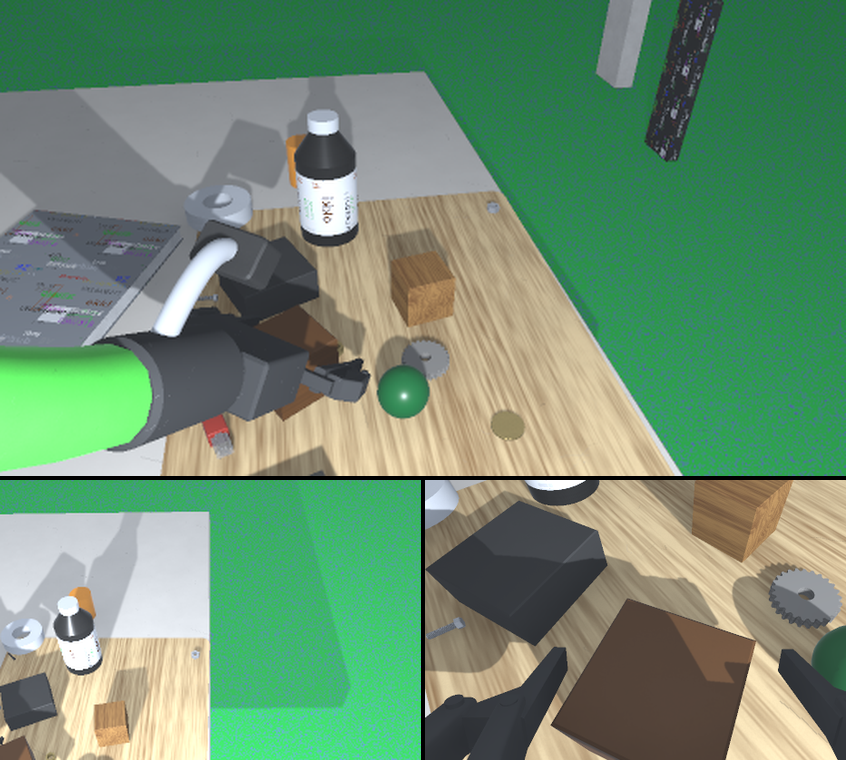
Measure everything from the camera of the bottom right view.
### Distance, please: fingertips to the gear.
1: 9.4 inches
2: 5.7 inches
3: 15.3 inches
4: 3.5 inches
4

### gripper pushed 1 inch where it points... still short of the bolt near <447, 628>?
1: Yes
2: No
1

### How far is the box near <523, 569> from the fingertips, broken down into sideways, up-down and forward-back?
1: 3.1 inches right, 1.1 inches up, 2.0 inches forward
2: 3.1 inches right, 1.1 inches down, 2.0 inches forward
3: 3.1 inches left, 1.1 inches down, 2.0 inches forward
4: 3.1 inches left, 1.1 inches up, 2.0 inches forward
4

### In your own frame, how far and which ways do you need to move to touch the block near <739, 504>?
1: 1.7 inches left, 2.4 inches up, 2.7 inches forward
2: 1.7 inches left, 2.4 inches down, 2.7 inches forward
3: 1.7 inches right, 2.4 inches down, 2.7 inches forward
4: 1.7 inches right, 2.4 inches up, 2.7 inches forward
4

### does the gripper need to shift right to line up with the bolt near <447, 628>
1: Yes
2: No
2

